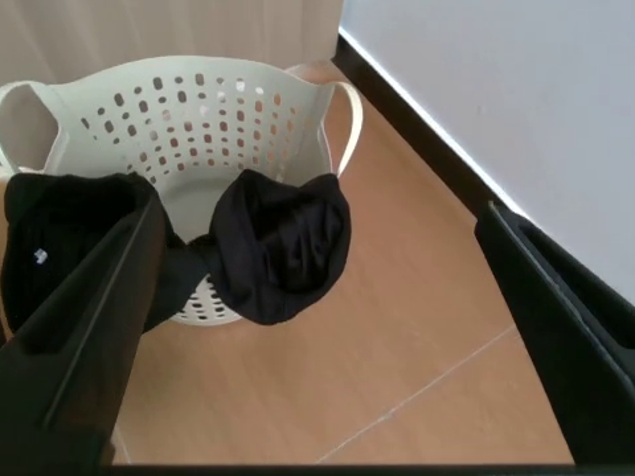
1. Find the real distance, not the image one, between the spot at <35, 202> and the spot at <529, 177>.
82 cm
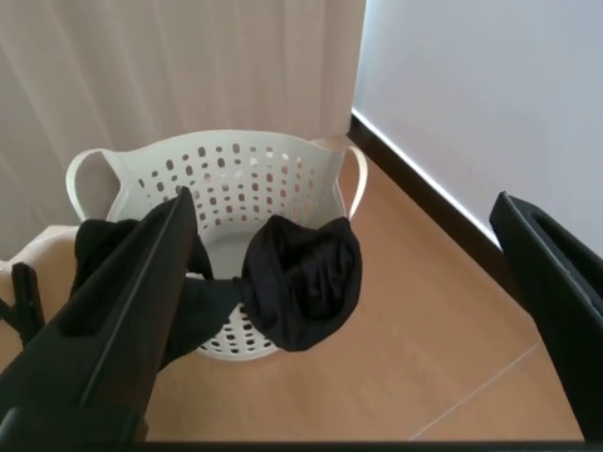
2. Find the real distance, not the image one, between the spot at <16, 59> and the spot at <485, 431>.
109 cm
